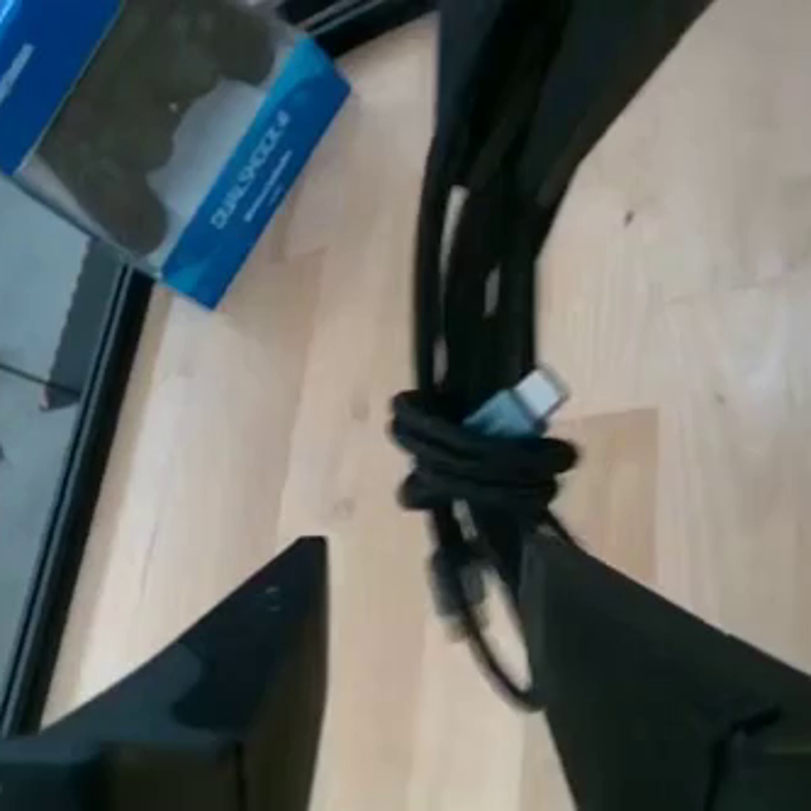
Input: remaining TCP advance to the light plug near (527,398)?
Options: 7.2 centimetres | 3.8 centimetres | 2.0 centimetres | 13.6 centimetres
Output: 3.8 centimetres
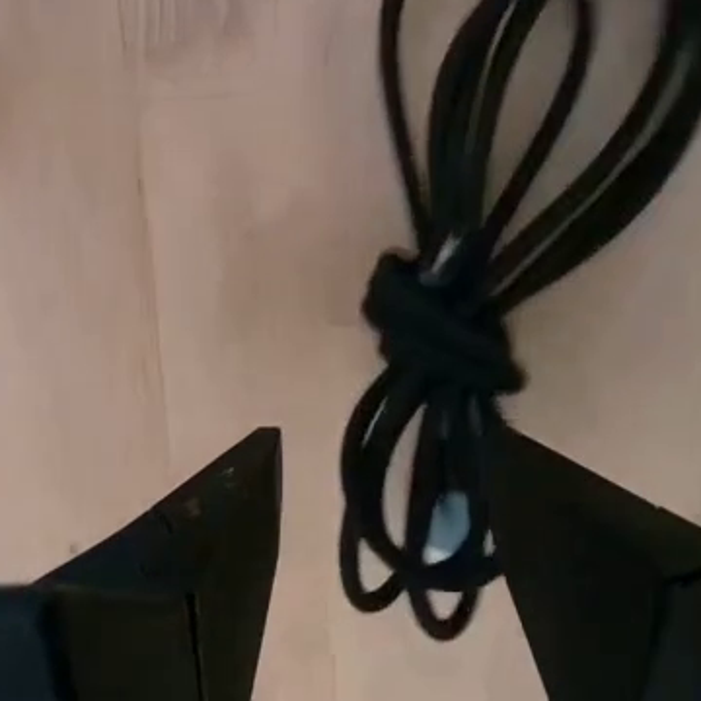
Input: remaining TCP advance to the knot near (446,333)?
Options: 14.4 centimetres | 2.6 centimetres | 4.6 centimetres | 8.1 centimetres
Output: 2.6 centimetres
